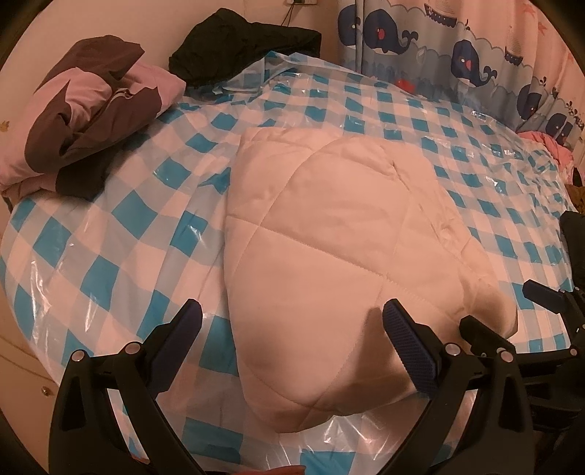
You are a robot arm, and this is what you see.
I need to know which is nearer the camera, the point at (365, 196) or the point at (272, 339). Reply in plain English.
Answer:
Of the point at (365, 196) and the point at (272, 339), the shallower in depth is the point at (272, 339).
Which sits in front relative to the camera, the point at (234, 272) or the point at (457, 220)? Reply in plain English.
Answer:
Weighing the point at (234, 272) against the point at (457, 220) for camera distance, the nearer is the point at (234, 272).
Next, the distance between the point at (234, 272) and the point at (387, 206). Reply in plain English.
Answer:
The distance of the point at (234, 272) from the point at (387, 206) is about 5.0 inches.
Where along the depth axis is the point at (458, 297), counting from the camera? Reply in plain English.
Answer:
Measured from the camera, the point at (458, 297) is 5.4 inches away.
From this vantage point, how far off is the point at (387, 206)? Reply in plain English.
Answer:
From the viewpoint of this photo, the point at (387, 206) is 6.3 inches away.
